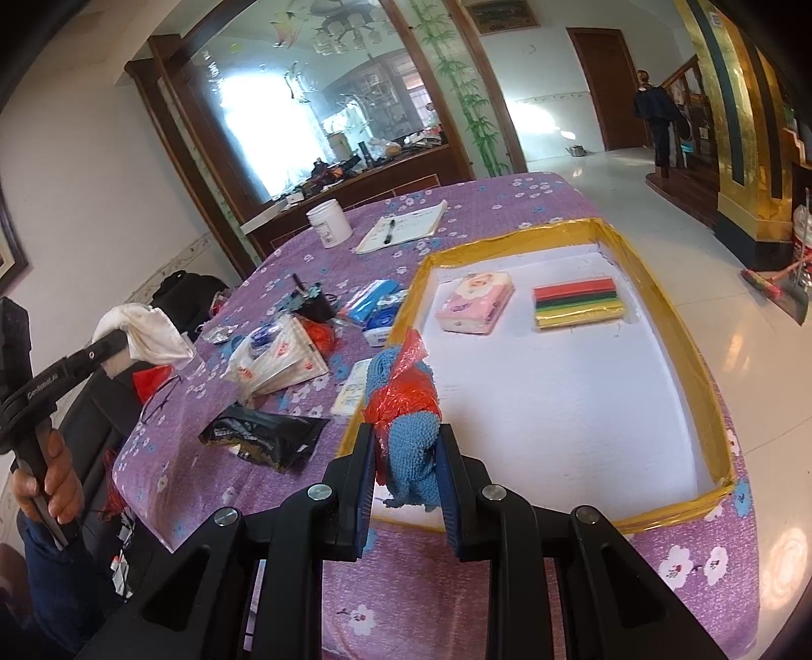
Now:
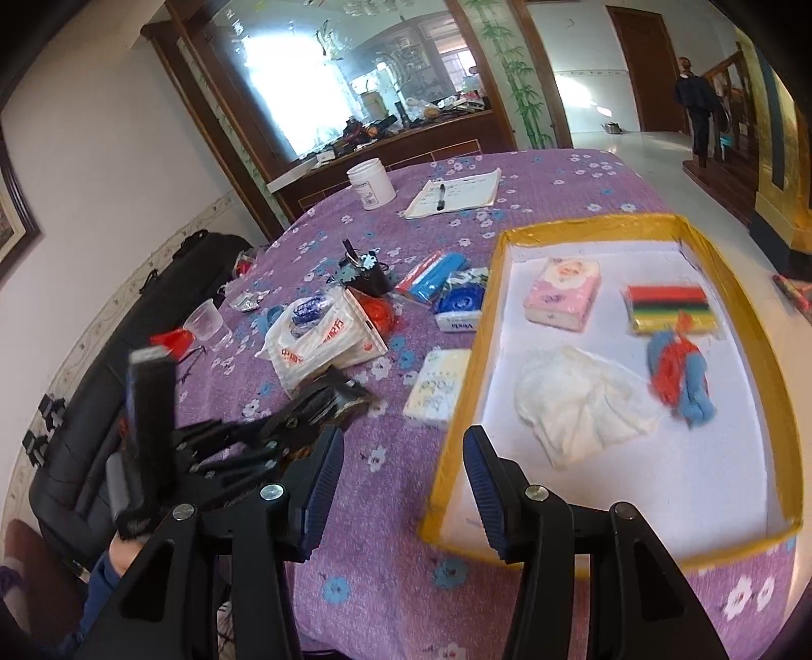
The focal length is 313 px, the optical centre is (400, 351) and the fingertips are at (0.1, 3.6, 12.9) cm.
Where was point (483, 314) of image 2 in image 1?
[395, 327]
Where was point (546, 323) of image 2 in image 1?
[457, 330]
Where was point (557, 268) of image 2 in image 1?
[469, 282]
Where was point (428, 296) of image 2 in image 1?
[362, 318]
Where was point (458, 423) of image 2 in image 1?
[358, 413]
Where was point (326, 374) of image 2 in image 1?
[277, 389]
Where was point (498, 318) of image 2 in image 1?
[413, 330]
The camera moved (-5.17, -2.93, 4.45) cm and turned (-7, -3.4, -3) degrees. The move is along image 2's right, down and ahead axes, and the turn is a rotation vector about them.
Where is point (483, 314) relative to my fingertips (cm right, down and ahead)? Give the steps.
Same point in image 1: (395, 327)
Lens distortion: small
Without the rotation = (395, 327) rotated by (7, 3.4, 3) degrees = (416, 288)
Shift in x = 416 − 483 = -67 px
Pixels from centre = 416 − 400 = 16 px
Depth = (focal length × move right − pixels from centre × move ahead) / shift = (313 × (-5.17) − 16 × 4.45) / (-67) = (-1618.21 − 71.2) / (-67) = -1689.41 / (-67) = 25.2 cm
Right of the camera ≈ 6.9 cm
Down from the camera ≈ -3.0 cm
From the fingertips = (right, down, depth) − fingertips = (6.9, -3.0, 25.2) − (0.1, 3.6, 12.9) = (6.8, -6.6, 12.3) cm
If I closed now, would that point be between the fingertips? no
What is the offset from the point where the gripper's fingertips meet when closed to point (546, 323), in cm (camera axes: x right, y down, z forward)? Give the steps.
Same point in image 1: (457, 330)
Lens distortion: too large to triangulate
Depth by eye ≈ 25.1 cm
Right of the camera ≈ 12.8 cm
Down from the camera ≈ -2.4 cm
From the fingertips = (right, down, depth) − fingertips = (12.8, -2.4, 25.1) − (0.1, 3.6, 12.9) = (12.7, -6.0, 12.2) cm
If I closed now, would that point be between the fingertips? no
